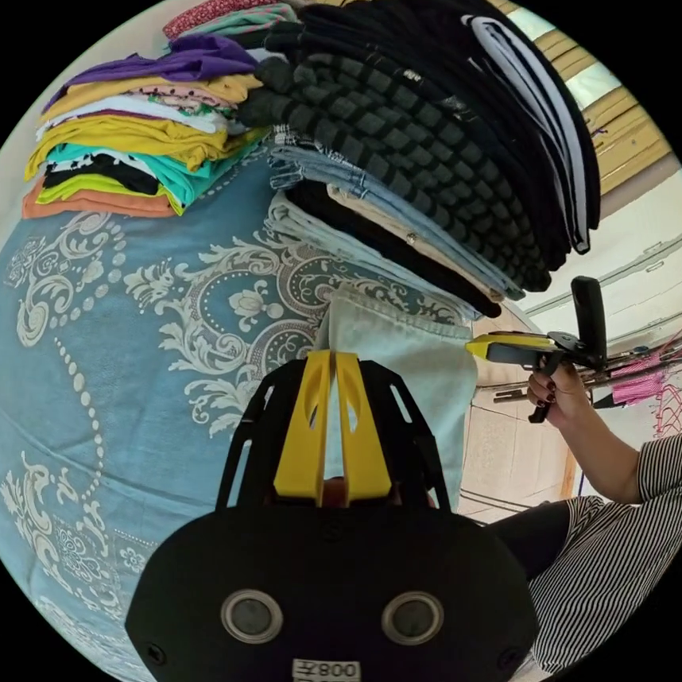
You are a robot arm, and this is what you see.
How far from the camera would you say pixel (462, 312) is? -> 36.0cm.
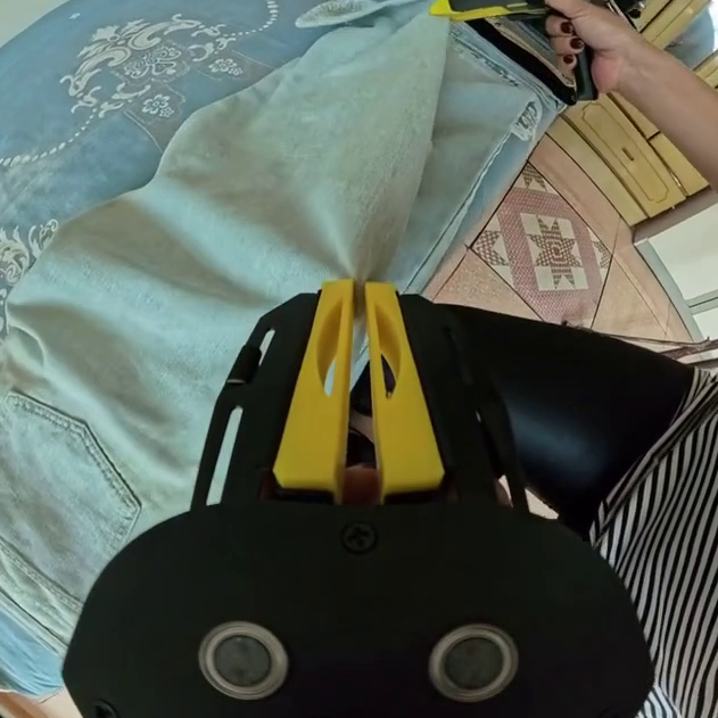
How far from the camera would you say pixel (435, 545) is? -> 5.3cm.
